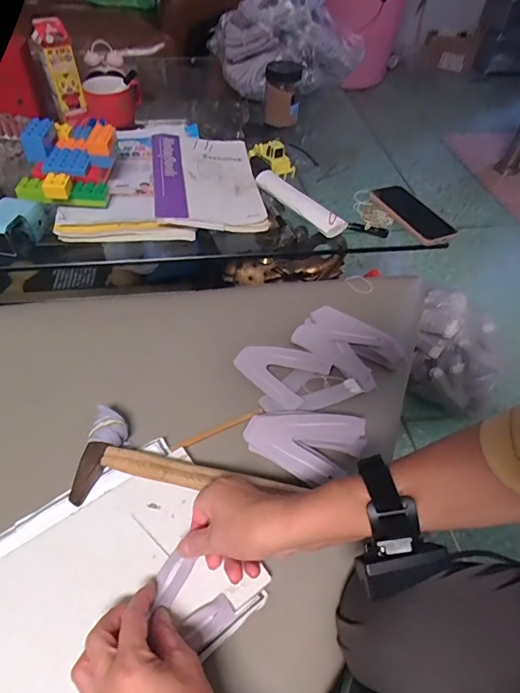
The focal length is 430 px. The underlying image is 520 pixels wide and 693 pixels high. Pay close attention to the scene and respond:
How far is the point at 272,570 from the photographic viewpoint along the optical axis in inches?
16.18

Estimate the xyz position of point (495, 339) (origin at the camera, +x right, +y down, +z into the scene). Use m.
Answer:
(0.514, -0.015, 0.945)

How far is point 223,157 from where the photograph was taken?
0.793 meters

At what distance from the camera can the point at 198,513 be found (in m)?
0.410

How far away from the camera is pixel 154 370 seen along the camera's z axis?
0.612 metres

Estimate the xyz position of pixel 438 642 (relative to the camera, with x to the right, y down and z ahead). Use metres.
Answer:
(0.140, 0.232, 0.341)

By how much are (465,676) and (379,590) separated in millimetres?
86

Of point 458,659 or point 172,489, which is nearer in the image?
point 458,659

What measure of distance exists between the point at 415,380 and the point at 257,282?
41.7 centimetres

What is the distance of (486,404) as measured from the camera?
98.3cm

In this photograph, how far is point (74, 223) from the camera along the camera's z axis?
634mm

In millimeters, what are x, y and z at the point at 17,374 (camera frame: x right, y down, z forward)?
(-323, 37, 562)

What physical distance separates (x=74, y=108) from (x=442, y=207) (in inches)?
54.72

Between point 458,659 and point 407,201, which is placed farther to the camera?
point 407,201

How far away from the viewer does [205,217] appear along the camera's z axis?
655mm

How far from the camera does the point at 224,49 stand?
106.4cm

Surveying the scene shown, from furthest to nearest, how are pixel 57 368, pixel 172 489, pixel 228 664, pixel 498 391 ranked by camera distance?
pixel 498 391, pixel 57 368, pixel 172 489, pixel 228 664

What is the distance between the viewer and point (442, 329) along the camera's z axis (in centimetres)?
86.8

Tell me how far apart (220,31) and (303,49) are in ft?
0.785

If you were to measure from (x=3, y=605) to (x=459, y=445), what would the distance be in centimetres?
40.8

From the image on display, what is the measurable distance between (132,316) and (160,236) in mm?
142

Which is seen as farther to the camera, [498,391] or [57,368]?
[498,391]

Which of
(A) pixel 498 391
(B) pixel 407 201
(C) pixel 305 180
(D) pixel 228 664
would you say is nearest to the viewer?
(D) pixel 228 664
